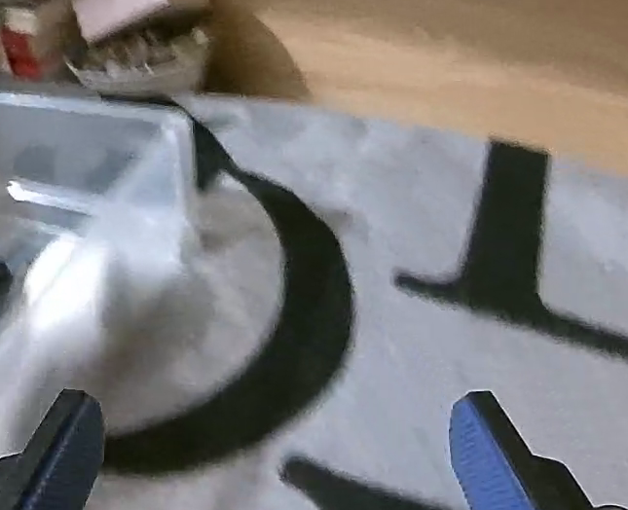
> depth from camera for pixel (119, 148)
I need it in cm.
Approximately 27.8 centimetres.
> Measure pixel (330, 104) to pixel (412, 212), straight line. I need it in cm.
Around 16.3 centimetres, point to point.
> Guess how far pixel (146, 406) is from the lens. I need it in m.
Estimated at 0.237 metres.
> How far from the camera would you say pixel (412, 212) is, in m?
Estimated at 0.331 metres.
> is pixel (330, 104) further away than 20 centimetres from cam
yep
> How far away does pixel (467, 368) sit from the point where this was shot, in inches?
It's roughly 10.1 inches from the lens.
